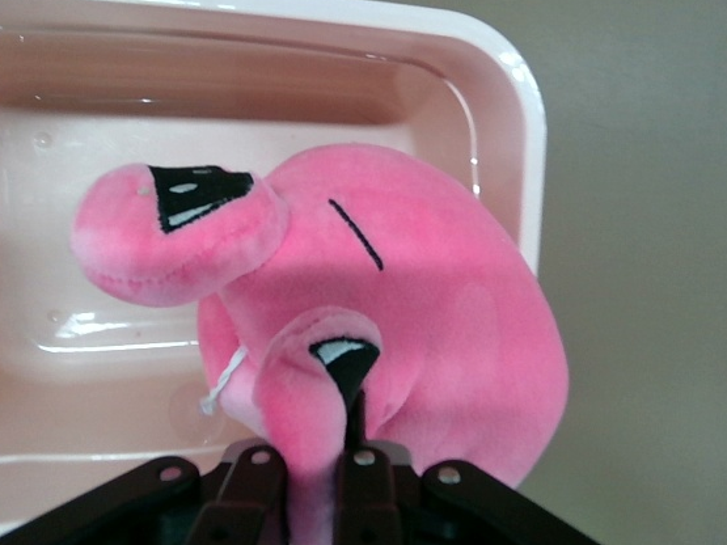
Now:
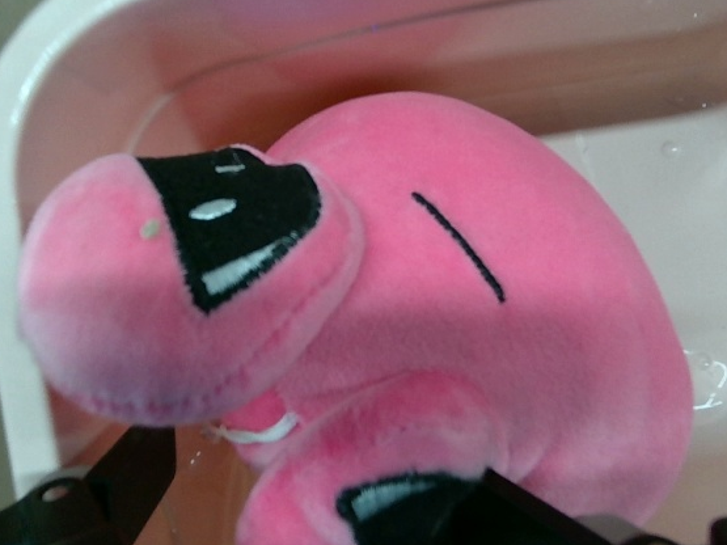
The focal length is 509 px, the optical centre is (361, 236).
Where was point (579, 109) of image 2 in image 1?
[291, 106]
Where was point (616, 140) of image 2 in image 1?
[317, 135]
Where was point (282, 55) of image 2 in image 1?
[4, 29]
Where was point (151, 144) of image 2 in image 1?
out of view
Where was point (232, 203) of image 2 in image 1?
moved
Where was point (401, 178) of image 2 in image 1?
moved
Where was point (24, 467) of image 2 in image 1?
out of view
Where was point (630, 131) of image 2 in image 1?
[328, 130]
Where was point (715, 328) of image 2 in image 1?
hidden
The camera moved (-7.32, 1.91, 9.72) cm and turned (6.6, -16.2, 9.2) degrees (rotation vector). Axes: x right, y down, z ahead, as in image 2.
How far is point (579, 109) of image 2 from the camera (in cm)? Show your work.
Match in image 1: (291, 106)
Lens distortion: small
Corrected for the turn = (291, 106) rotated by (-6.6, 16.2, -9.2) degrees = (421, 168)
Disparity in x = 421 - 579 = -158 px
Pixels from centre = 421 - 361 = 60 px
Depth = (focal length * move right - pixels from centre * move ahead) / disparity = (509 * (-7.32) - 60 * 9.72) / (-158) = (-3725.88 - 583.2) / (-158) = -4309.08 / (-158) = 27.3 cm
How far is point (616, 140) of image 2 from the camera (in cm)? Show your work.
Match in image 1: (317, 135)
Lens distortion: small
Corrected for the turn = (317, 135) rotated by (-6.6, 16.2, -9.2) degrees = (450, 191)
Disparity in x = 450 - 616 = -166 px
Pixels from centre = 450 - 361 = 89 px
Depth = (focal length * move right - pixels from centre * move ahead) / disparity = (509 * (-7.32) - 89 * 9.72) / (-166) = (-3725.88 - 865.08) / (-166) = -4590.96 / (-166) = 27.7 cm
